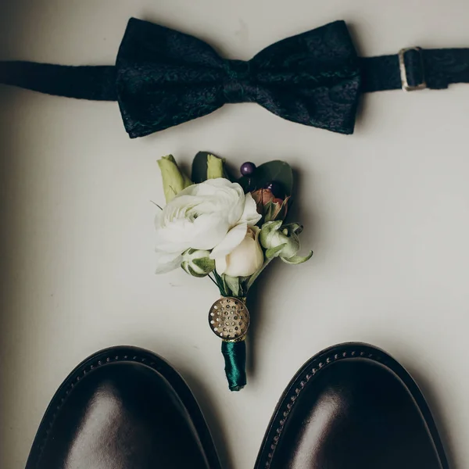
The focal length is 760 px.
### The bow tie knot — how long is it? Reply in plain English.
I'd say 2 centimetres.

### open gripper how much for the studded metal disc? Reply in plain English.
2 centimetres wide.

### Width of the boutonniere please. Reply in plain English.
Just about 7 centimetres.

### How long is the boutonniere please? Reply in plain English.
I'd guess 11 centimetres.

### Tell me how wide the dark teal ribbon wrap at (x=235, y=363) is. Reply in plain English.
Around 1 centimetre across.

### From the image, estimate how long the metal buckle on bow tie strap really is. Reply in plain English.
Best guess, 2 centimetres.

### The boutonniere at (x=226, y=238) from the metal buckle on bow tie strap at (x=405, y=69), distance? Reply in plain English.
13 centimetres or so.

